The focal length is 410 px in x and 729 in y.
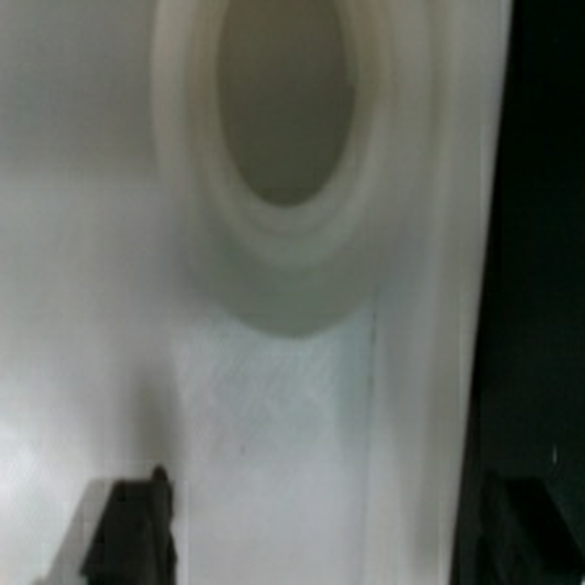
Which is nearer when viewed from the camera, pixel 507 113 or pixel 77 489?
pixel 507 113

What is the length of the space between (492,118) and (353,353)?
0.039 m

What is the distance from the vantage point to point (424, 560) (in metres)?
0.107

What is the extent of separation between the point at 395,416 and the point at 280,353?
0.096 ft

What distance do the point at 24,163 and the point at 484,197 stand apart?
0.088 m

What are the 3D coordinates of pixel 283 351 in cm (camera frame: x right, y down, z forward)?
(-0.3, 0.8, 9.3)

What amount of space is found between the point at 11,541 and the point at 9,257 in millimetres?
40

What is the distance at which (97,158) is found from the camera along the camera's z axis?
81 millimetres

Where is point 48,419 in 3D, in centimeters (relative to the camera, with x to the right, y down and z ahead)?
(-5.4, 1.6, 9.1)

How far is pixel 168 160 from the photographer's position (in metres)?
0.082

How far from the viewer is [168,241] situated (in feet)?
0.282

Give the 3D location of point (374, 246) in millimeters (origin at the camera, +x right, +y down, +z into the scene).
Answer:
(17, -5, 90)

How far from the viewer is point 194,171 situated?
83 mm

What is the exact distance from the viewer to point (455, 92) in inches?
3.35

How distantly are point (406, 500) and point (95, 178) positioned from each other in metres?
0.082

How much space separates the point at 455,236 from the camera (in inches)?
3.11

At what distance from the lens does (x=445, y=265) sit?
0.083 m

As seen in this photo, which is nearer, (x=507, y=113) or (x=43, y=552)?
(x=507, y=113)

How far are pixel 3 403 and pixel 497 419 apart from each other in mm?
105

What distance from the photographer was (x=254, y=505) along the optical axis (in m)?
0.100
